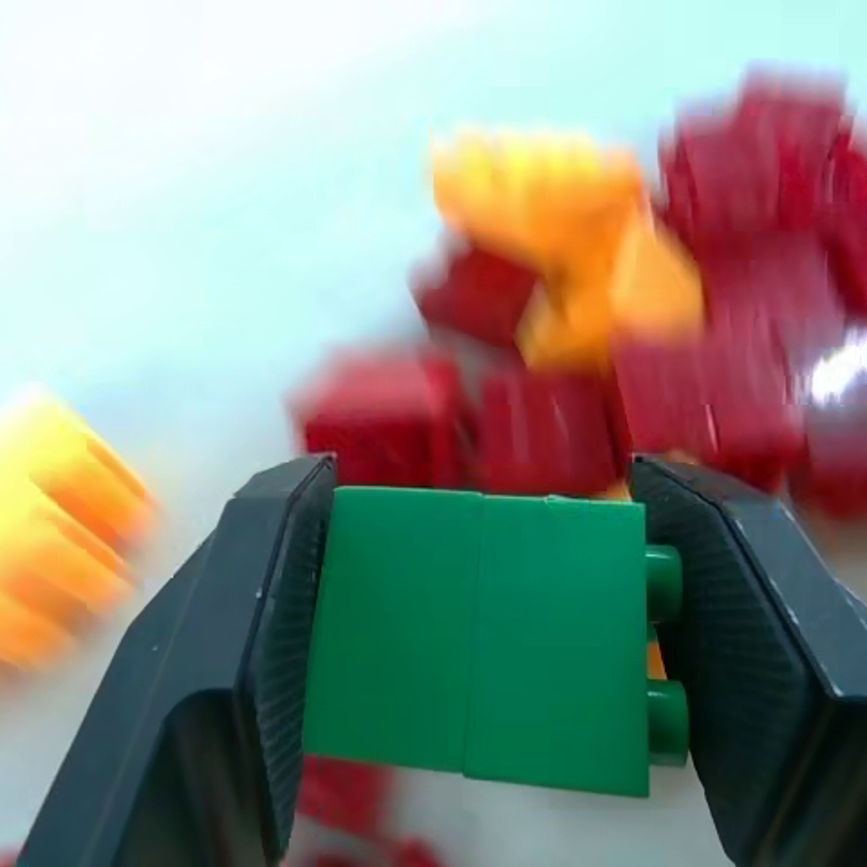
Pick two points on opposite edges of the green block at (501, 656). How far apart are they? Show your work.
Physical span ~ 3.2 cm
Edge pixels: (492, 779), (513, 495)
Span in pixels = sqrt((513 - 492)**2 + (779 - 495)**2) = 285 px
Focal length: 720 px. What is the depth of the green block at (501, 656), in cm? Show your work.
Depth = focal length * physical span / span in pixels = 720 * 3.2 / 285 = 8.1 cm
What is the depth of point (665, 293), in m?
0.156
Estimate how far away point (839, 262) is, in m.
0.161
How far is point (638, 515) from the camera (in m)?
0.082
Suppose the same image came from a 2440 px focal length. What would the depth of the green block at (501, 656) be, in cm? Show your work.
Depth = focal length * physical span / span in pixels = 2440 * 3.2 / 285 = 27.4 cm
